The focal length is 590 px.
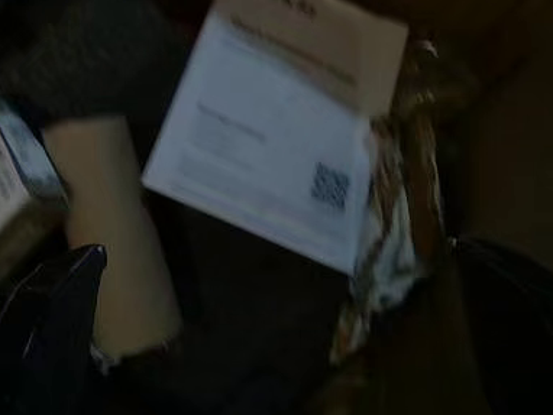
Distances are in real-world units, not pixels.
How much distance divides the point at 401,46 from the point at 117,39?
0.416 ft

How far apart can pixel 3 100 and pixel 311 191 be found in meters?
0.12

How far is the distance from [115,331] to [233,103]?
10.0 cm

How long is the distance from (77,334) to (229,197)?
0.14 metres

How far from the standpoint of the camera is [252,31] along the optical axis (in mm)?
252

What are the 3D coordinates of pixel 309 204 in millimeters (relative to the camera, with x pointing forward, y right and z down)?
(233, 12, -1)

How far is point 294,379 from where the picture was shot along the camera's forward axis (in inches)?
9.32

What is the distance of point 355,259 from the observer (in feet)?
0.76

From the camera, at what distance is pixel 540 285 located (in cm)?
8.7

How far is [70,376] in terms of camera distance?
0.09m

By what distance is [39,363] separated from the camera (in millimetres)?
75

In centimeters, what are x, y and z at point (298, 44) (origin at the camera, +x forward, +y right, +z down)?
(25.8, 1.0, -7.2)

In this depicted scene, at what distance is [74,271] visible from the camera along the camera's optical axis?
9.3cm

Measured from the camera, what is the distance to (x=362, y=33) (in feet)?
0.88
